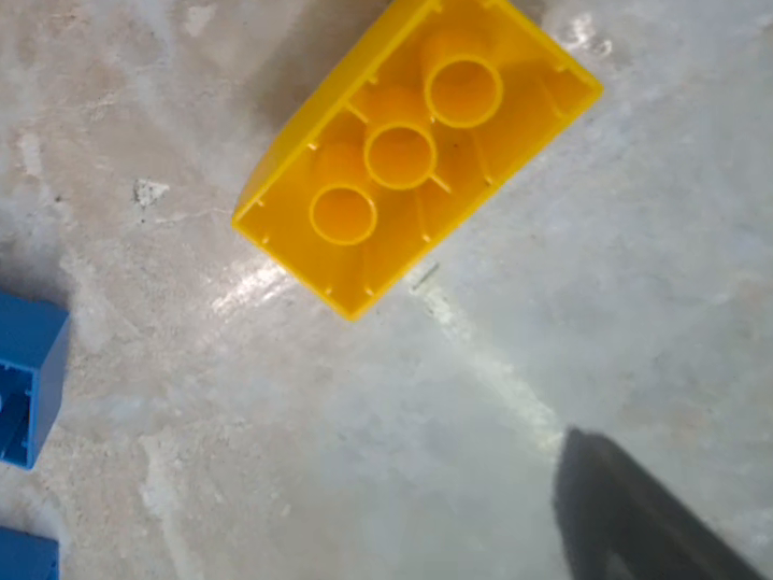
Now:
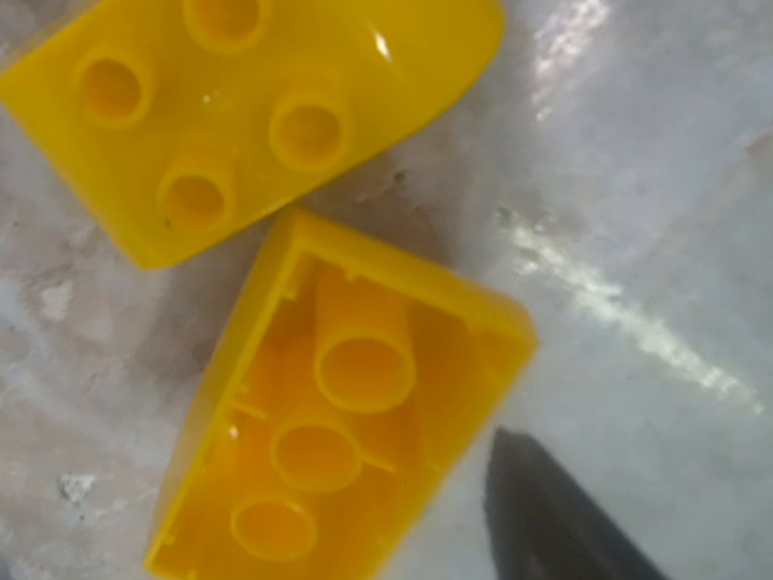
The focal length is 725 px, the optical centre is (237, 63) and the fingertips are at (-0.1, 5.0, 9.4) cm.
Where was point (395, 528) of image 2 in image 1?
[439, 229]
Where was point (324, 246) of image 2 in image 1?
out of view
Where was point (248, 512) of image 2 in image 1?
[329, 194]
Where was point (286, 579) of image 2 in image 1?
[336, 261]
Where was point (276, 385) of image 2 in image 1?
[388, 94]
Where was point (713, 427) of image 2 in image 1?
[666, 254]
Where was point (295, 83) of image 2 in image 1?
out of view
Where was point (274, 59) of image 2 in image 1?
out of view
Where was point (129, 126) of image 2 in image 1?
out of view
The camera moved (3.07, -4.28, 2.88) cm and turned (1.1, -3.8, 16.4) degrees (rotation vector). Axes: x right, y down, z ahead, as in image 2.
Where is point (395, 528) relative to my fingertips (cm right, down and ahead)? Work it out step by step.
In image 1: (439, 229)
Lens distortion: small
Corrected for the turn = (439, 229) rotated by (-1.1, 3.8, -16.4) degrees = (534, 175)
Shift in y = 175 - 528 = -353 px
Pixels from centre = 175 - 63 = 112 px
Depth = (focal length * move down - pixels from centre * move ahead) / shift = (725 * (-4.28) - 112 * 2.88) / (-353) = (-3103 - 322.56) / (-353) = -3425.56 / (-353) = 9.7 cm
Right of the camera: about 2.1 cm
Down from the camera: about 5.8 cm
From the fingertips = (right, down, depth) - fingertips = (2.1, 5.8, 9.7) - (-0.1, 5.0, 9.4) = (2.2, 0.8, 0.3) cm
Would the fingertips close on that exact spot? maybe
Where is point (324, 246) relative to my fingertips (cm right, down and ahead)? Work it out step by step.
In image 1: out of view, so can't triangulate
Depth by eye: about 8.6 cm
Right of the camera: about 1.0 cm
Down from the camera: about 2.0 cm
From the fingertips = (right, down, depth) - fingertips = (1.0, 2.0, 8.6) - (-0.1, 5.0, 9.4) = (1.1, -3.0, -0.8) cm
Would the fingertips close on that exact spot? no
